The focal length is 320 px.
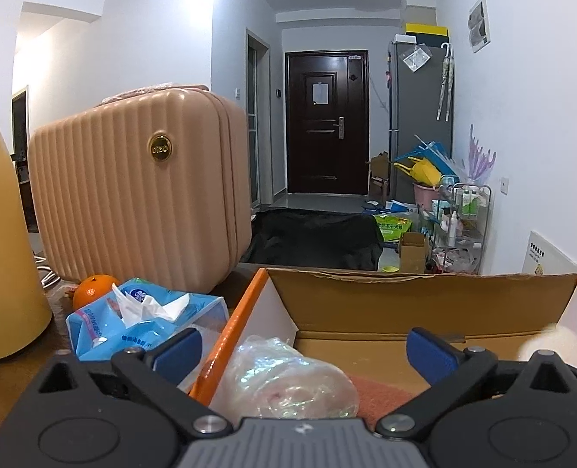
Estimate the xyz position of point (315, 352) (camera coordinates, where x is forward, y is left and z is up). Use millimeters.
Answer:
(263, -23, -101)

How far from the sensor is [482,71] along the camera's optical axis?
5.173 ft

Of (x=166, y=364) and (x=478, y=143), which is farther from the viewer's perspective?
(x=478, y=143)

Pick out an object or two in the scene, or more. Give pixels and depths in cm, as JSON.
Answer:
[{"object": "orange-red cloth", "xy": [376, 393], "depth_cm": 17.4}, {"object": "peach suitcase", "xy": [135, 197], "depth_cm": 31.1}, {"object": "orange", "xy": [92, 289], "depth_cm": 28.5}, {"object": "cardboard box", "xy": [427, 296], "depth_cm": 25.5}]

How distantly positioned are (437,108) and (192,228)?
2.72 metres

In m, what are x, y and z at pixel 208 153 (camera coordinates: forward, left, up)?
(0.302, 0.078, 0.079)

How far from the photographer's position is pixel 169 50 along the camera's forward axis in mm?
2298

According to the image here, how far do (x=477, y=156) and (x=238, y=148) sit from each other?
197.3cm

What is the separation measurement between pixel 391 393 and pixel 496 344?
0.15 m

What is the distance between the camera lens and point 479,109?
1.74 metres

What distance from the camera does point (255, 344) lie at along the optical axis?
0.500 feet

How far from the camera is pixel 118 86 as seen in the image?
2487mm

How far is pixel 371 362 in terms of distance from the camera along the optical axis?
24.7cm

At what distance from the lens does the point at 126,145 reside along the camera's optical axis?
295 millimetres

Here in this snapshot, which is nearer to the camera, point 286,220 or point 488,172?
point 286,220

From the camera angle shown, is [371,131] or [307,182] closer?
[371,131]

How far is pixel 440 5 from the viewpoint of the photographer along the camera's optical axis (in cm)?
228.9

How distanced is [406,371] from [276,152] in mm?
4214
